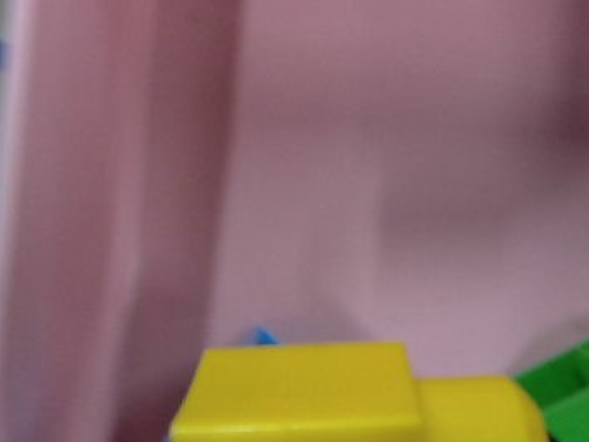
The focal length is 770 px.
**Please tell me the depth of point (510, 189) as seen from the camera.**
25.4 cm.

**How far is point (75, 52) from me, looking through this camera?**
20.0 cm.

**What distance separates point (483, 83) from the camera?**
25.0 cm.

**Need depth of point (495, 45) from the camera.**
24.9 cm.

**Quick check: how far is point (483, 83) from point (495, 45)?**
1.3 cm.

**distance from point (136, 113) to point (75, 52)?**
4.9 cm.

